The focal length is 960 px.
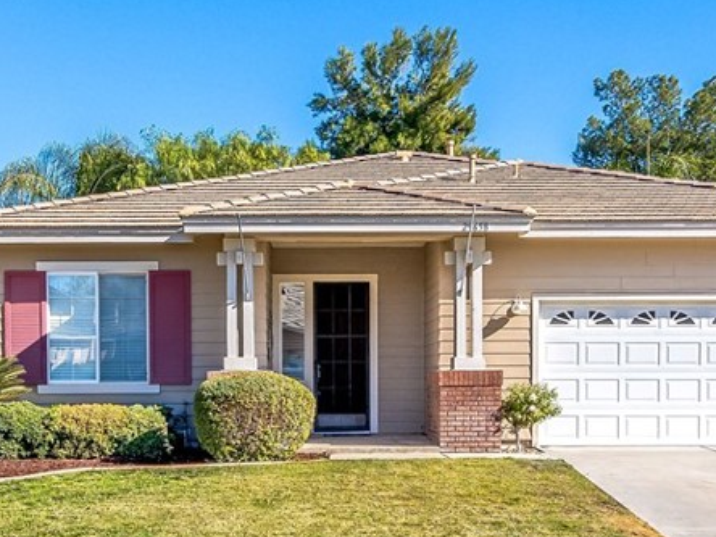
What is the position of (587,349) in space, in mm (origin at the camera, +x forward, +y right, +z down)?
(15013, 3615, 1275)

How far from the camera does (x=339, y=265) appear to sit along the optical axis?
16.1 m

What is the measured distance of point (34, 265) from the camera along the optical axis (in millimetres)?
15234

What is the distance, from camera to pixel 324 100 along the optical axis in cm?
3848

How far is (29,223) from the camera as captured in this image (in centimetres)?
1494

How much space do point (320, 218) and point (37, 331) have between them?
4.93m

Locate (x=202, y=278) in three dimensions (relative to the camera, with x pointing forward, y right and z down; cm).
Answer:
(1528, -247, 16)

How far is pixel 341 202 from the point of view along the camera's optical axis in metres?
14.5

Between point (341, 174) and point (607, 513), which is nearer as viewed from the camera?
point (607, 513)

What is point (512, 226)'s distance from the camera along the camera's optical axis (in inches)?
550

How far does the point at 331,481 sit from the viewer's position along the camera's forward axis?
11.3 m

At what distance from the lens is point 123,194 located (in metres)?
16.4

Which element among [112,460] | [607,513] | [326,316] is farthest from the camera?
[326,316]

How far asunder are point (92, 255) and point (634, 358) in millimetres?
8703

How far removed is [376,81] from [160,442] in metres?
26.3

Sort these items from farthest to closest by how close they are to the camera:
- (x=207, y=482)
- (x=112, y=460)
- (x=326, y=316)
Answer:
(x=326, y=316), (x=112, y=460), (x=207, y=482)

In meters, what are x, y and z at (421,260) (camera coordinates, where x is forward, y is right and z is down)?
(16.06, 1.06, -0.12)

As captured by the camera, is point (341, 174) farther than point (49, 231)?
Yes

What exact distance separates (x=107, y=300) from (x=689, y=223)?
913cm

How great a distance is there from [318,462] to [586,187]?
23.4ft

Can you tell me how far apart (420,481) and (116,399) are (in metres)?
5.88

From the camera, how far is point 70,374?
15122 millimetres

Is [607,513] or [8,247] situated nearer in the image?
[607,513]
